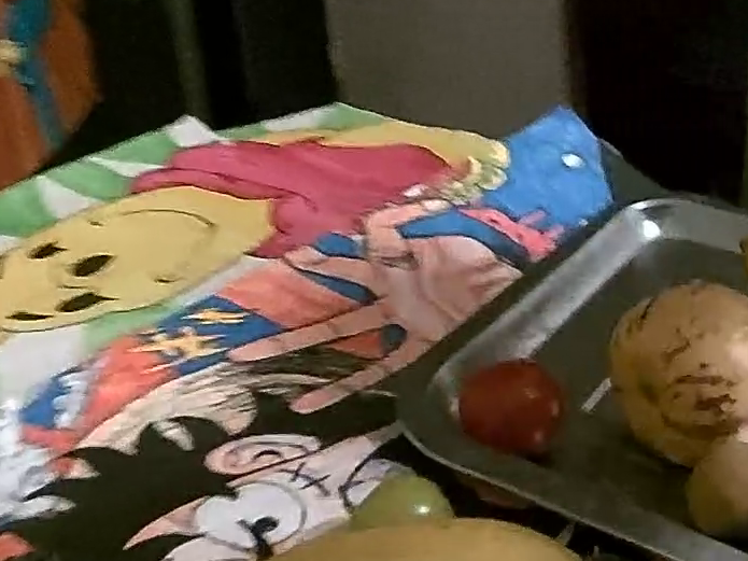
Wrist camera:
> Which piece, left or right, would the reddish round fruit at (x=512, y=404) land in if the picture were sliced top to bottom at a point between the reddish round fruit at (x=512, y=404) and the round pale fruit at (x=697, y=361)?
left
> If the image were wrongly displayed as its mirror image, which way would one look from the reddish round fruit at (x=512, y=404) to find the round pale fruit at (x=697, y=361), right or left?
left
